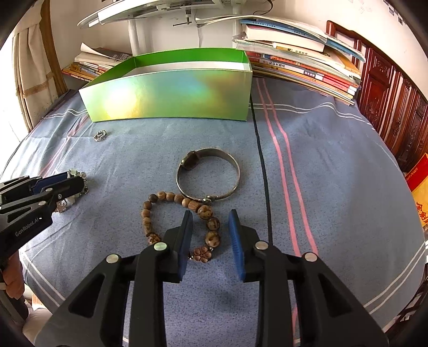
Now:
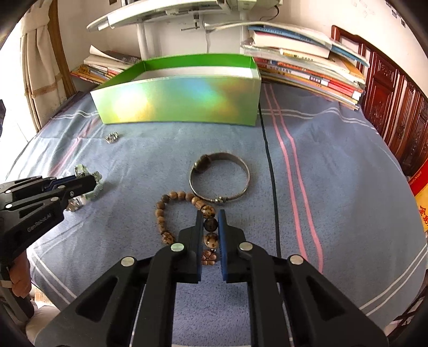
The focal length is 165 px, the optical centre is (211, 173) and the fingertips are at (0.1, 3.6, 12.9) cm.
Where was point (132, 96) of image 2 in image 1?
[121, 93]
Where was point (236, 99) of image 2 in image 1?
[227, 94]
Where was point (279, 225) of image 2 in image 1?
[272, 225]
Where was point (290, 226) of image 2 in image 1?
[284, 226]
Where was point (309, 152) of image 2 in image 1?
[303, 148]
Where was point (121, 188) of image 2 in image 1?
[108, 188]
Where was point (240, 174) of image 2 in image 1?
[230, 171]
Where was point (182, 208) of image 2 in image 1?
[168, 208]
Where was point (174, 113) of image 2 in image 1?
[164, 109]
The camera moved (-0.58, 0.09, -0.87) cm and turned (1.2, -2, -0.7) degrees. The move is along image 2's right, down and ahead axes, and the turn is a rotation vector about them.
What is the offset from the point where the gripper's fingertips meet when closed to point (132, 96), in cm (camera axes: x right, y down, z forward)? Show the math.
In image 1: (121, 93)
Lens distortion: too large to triangulate
Estimated depth ≈ 20.7 cm
Right of the camera ≈ -11.8 cm
Down from the camera ≈ -11.6 cm
Offset = (right, down, depth) - fingertips = (-11.8, -11.6, 20.7) - (0.1, 3.6, 12.9) = (-11.9, -15.2, 7.8) cm
Would closing now pinch that exact spot? no
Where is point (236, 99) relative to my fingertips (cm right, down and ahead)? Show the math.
In image 1: (227, 94)
Lens distortion: small
Without the rotation = (227, 94) rotated by (-1.2, 2, 0.7) degrees = (234, 98)
Parallax in x = 234 - 236 = -2 px, too small to triangulate
Estimated depth ≈ 19.6 cm
Right of the camera ≈ 3.1 cm
Down from the camera ≈ -9.5 cm
Offset = (right, down, depth) - fingertips = (3.1, -9.5, 19.6) - (0.1, 3.6, 12.9) = (3.0, -13.1, 6.7) cm
Would closing now pinch that exact spot? no
